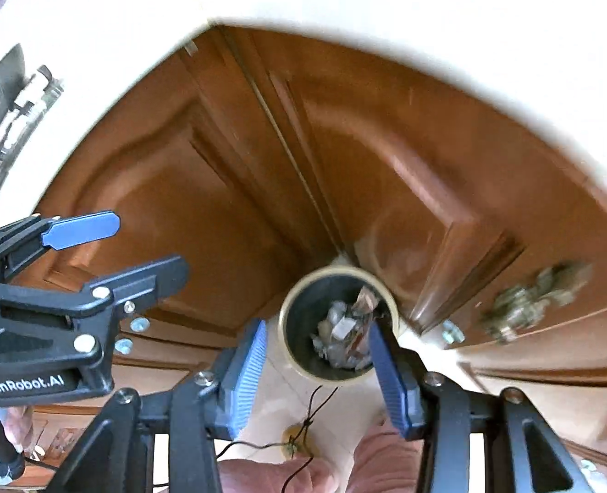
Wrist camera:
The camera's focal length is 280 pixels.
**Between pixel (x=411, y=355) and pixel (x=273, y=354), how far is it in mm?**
Looks like 737 millimetres.

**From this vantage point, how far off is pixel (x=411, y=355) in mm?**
I'd estimate 88 millimetres.

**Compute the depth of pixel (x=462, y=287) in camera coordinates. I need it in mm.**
237 millimetres.

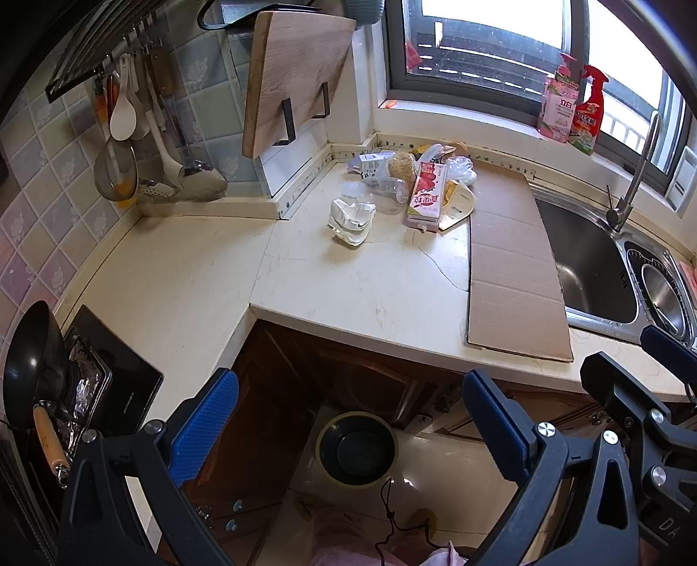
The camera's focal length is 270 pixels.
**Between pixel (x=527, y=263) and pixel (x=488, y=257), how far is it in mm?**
Looks like 69 millimetres.

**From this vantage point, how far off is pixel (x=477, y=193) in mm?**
I'd estimate 464 millimetres.

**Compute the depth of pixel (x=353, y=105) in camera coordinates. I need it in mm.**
487 millimetres.

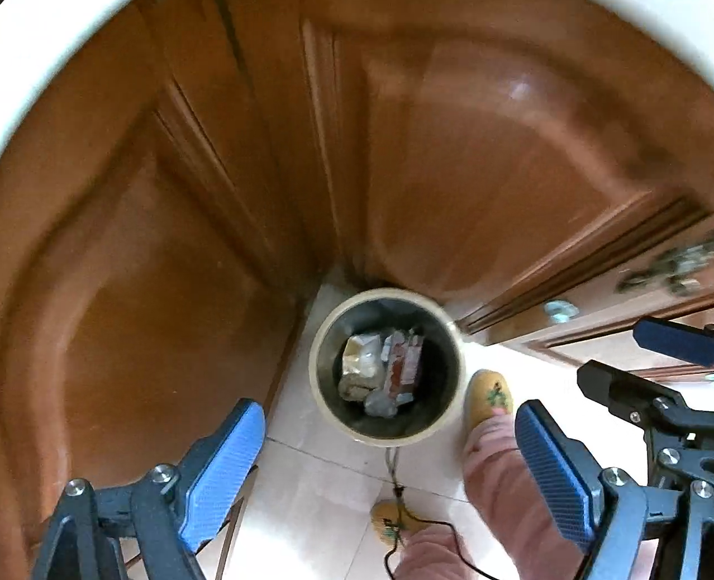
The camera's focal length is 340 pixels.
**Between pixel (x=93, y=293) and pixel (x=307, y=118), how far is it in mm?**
Looks like 184 millimetres.

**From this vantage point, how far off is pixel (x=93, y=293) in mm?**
I'd estimate 135 millimetres.

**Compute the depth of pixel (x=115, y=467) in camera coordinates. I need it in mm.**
176 millimetres.

